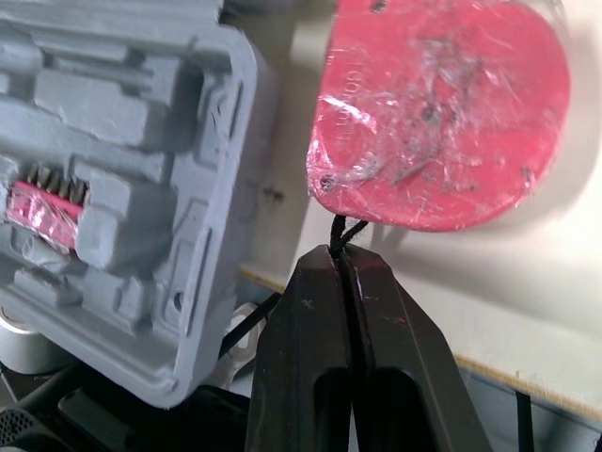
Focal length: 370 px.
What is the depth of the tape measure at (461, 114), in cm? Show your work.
Physical span ≈ 5.5 cm
Edge pixels: (320, 89), (559, 133)
Apparent span = √((559 − 320)² + (133 − 89)²) = 243 px
Depth = focal length × physical span ÷ apparent span = 370 × 5.5 ÷ 243 = 8.4 cm
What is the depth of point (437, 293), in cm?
10.3
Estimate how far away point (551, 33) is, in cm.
7.5
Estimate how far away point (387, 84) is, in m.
0.087
